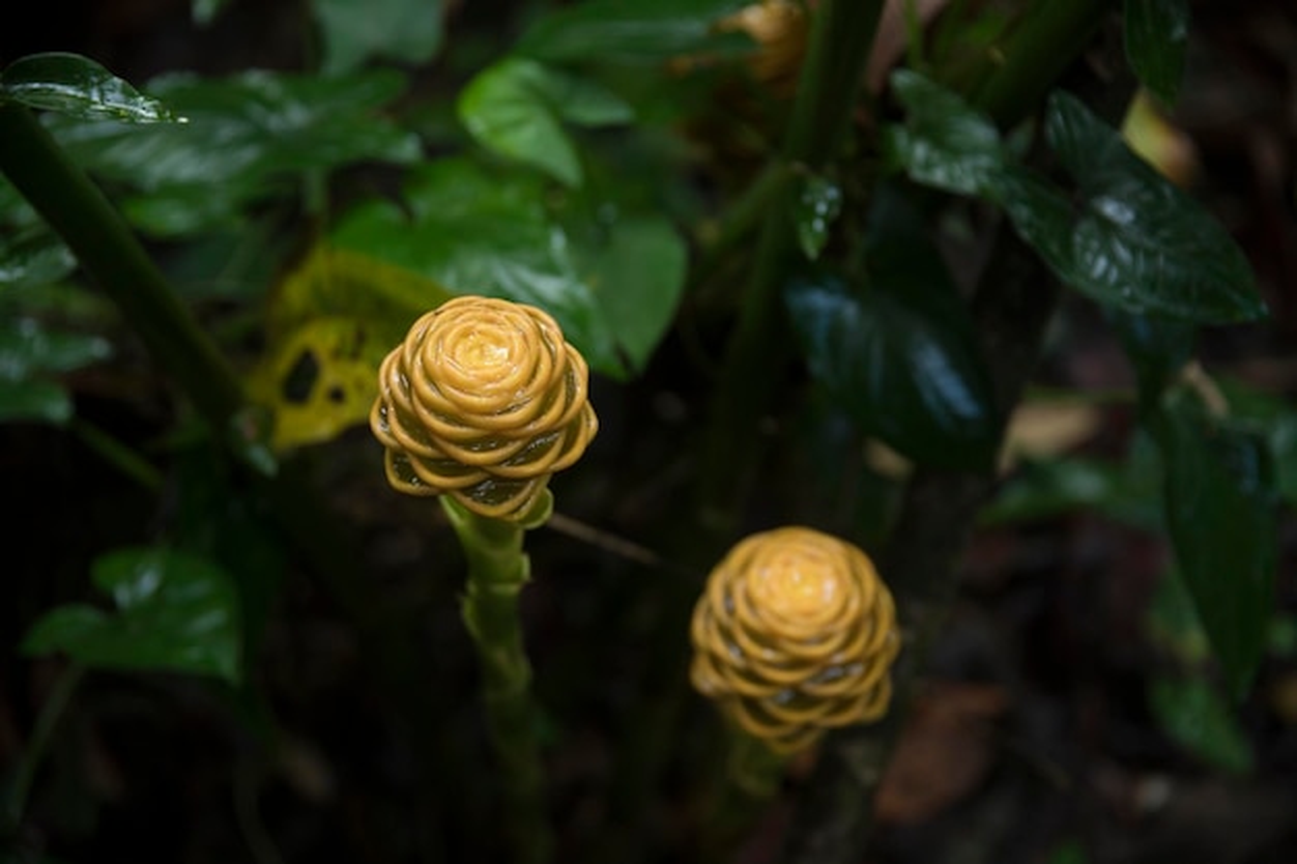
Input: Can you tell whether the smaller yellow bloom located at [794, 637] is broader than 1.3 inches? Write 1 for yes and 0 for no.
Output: 1
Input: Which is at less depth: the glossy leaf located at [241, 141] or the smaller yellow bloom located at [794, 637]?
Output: smaller yellow bloom
